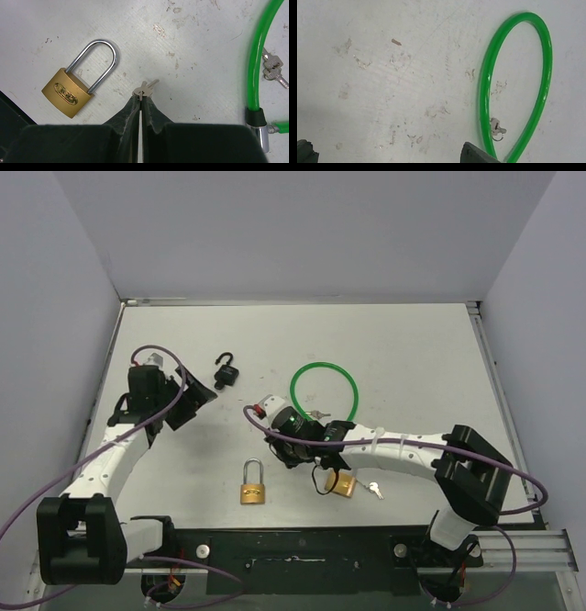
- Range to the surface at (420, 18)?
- 29.0 centimetres
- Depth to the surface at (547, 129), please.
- 56.2 centimetres
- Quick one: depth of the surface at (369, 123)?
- 26.3 centimetres
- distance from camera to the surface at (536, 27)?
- 45.0 centimetres
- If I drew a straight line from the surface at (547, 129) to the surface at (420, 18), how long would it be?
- 38.0 centimetres
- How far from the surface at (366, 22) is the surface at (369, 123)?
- 9.2 centimetres
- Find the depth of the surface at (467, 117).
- 37.4 centimetres
